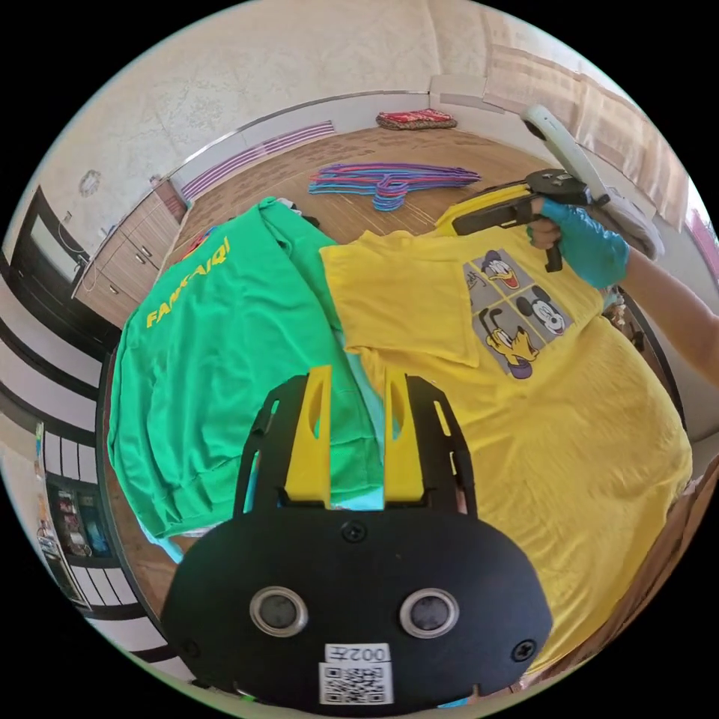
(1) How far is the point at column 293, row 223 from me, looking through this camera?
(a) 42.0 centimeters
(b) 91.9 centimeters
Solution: a
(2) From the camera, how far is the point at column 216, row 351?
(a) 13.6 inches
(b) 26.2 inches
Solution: a
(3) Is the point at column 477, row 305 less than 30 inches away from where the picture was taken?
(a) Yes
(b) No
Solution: a
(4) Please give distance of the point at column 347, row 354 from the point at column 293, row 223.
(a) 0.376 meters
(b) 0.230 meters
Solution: a
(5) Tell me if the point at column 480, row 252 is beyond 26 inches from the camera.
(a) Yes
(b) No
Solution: b
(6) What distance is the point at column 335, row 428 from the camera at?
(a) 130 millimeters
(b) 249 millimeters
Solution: b
